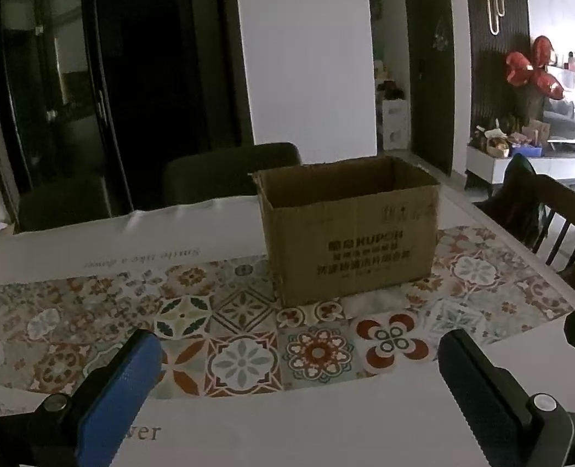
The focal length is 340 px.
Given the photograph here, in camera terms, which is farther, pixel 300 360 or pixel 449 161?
pixel 449 161

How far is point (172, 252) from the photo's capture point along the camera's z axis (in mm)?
623

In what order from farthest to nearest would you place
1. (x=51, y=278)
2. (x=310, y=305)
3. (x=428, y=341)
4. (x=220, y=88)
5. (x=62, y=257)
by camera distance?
1. (x=220, y=88)
2. (x=62, y=257)
3. (x=51, y=278)
4. (x=310, y=305)
5. (x=428, y=341)

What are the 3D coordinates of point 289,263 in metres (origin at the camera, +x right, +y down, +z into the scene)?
(0.003, 0.036, 0.410)

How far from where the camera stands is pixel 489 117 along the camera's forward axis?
7.406 feet

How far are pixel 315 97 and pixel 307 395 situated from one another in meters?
1.371

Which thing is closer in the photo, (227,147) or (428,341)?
(428,341)

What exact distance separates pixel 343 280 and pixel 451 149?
2.768 m

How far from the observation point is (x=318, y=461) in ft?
0.831

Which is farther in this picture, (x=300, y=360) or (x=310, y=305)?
(x=310, y=305)

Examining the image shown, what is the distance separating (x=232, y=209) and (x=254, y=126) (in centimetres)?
82.9

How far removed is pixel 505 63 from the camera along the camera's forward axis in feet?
6.670

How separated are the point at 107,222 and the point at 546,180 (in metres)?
1.090

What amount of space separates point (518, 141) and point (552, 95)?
509 mm

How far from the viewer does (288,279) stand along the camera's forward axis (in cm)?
42.3

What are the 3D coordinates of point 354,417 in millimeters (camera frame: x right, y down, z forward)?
(65, 180, 290)

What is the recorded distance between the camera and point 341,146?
1.566 metres

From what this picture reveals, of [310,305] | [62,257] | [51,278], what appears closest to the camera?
[310,305]

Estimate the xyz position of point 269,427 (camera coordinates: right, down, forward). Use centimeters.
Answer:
(-1.9, 18.9, 29.2)

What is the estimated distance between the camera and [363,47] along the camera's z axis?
4.430ft

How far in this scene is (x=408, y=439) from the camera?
0.257 meters

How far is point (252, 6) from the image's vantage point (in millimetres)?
1214

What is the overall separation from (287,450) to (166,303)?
29.9 centimetres
